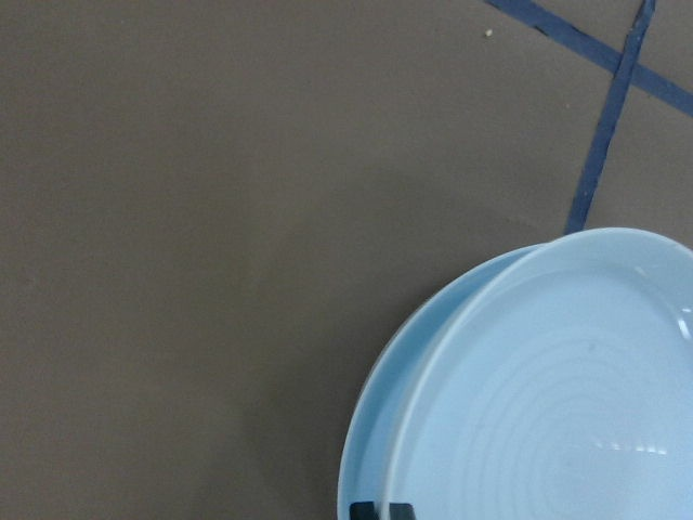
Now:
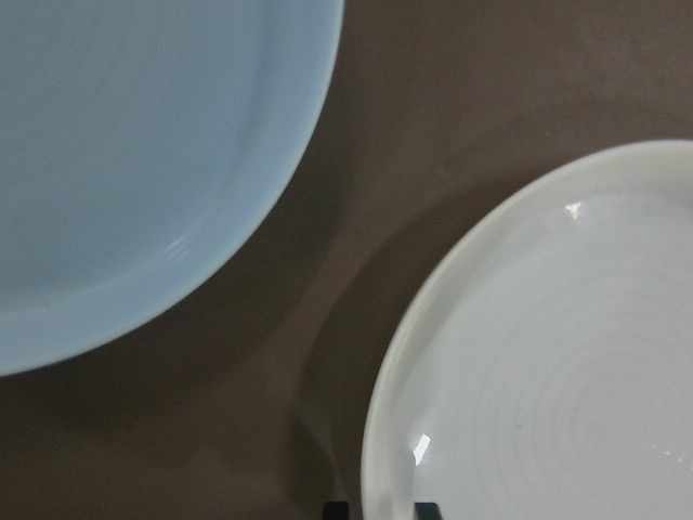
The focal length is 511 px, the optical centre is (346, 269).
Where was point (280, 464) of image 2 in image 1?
out of view
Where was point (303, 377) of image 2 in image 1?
out of view
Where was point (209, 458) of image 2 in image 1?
out of view
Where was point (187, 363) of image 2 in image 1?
out of view
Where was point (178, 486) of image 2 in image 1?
out of view
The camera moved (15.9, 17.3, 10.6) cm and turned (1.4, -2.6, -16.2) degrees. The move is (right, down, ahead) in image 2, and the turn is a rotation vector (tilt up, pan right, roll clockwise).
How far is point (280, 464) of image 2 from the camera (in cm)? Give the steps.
In image 1: out of view, so can't triangulate
Depth ~ 15.6 cm
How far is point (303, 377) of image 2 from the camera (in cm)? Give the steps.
In image 1: out of view, so can't triangulate
Depth ~ 15.4 cm
